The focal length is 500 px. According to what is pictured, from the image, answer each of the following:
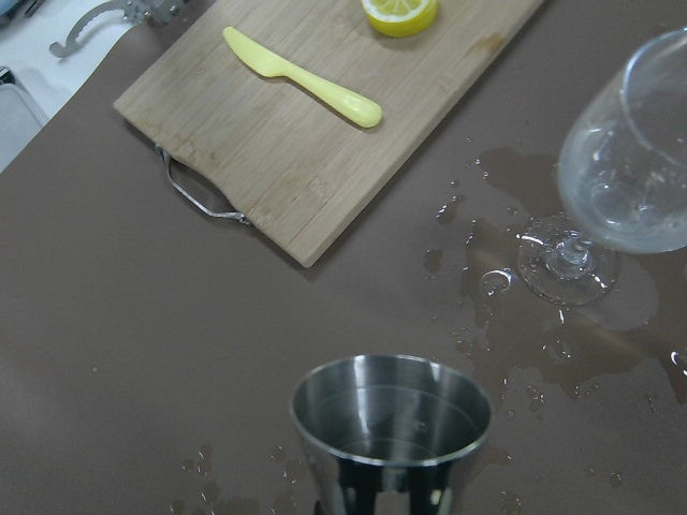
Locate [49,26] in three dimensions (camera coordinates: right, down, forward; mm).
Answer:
(-384, -306, 647)

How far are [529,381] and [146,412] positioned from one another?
280 millimetres

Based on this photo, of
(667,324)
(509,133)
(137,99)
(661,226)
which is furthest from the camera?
(137,99)

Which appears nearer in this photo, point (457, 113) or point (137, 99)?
point (457, 113)

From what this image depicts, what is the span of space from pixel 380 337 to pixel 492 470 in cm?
11.5

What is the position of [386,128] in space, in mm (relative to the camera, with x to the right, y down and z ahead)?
(34, -105, 398)

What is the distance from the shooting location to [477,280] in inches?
14.50

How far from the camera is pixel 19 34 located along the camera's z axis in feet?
2.14

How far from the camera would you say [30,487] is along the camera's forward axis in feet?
1.22

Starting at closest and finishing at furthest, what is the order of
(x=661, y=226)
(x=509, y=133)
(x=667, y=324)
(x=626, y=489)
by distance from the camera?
(x=661, y=226) < (x=626, y=489) < (x=667, y=324) < (x=509, y=133)

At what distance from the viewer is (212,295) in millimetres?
396

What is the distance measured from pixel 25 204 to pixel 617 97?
0.47 m

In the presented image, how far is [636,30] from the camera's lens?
0.41 metres

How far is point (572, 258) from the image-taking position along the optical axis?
1.186 feet

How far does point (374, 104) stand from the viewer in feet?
1.31

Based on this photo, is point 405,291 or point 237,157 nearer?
point 405,291

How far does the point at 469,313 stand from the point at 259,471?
0.614ft

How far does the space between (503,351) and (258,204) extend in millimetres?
215

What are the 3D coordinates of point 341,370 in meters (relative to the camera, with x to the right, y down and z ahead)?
(-0.001, 0.052, 0.237)

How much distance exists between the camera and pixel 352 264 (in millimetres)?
386

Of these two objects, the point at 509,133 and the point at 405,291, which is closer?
the point at 405,291

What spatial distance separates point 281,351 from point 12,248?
0.865 ft

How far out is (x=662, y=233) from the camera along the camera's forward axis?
212mm
